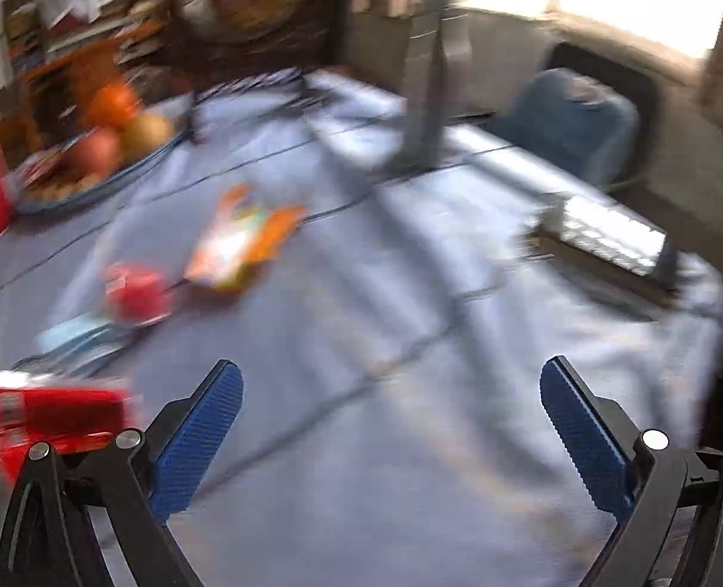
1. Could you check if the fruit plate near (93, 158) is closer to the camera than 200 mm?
No.
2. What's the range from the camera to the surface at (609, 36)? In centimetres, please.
67.8 cm.
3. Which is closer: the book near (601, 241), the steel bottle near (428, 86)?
The book.
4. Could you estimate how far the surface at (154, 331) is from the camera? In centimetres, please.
24.2 cm.
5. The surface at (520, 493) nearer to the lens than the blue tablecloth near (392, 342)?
Yes.
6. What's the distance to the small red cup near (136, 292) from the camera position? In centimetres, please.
22.4 cm.
